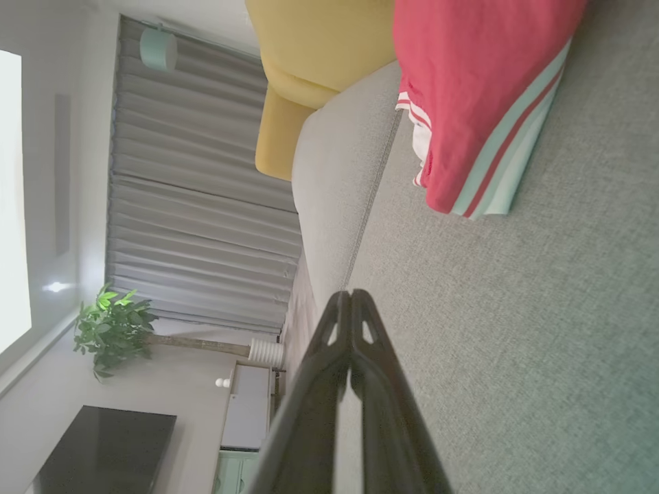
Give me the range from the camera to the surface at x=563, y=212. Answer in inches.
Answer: 5.5 in.
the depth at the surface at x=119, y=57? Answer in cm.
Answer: 324.6 cm.
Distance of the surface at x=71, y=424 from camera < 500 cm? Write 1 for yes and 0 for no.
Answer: 1
